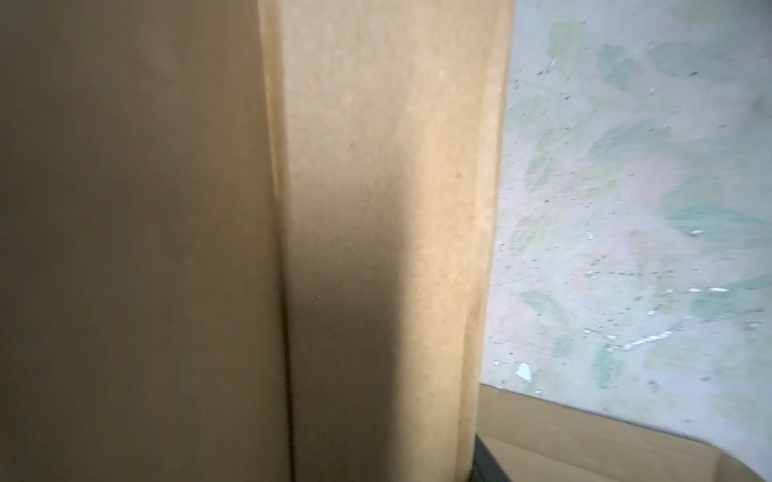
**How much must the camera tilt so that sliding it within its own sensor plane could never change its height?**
27 deg

